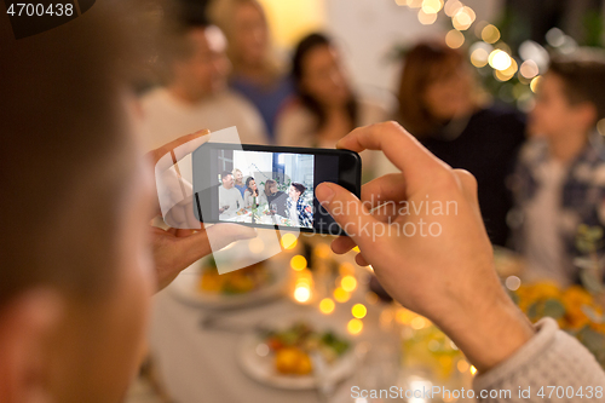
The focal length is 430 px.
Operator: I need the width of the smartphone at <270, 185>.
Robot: 76 mm
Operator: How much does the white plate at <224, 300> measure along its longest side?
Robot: 240 mm
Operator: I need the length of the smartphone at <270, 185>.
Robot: 154 mm
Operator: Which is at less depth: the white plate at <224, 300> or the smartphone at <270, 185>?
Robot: the smartphone
